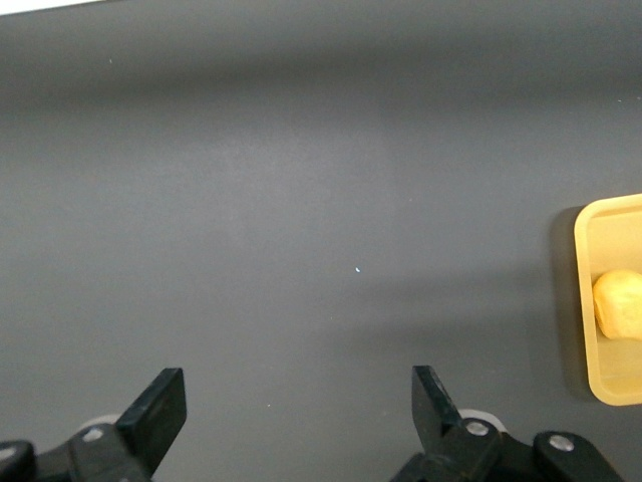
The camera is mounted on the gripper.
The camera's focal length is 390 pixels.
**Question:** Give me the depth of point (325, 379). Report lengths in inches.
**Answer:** 21.1

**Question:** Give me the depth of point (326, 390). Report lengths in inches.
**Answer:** 21.1

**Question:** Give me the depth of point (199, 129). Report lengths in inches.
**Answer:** 20.2

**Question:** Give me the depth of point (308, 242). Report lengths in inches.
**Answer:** 20.5

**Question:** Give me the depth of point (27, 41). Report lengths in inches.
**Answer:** 20.1

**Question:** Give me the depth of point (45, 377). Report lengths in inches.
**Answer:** 21.7

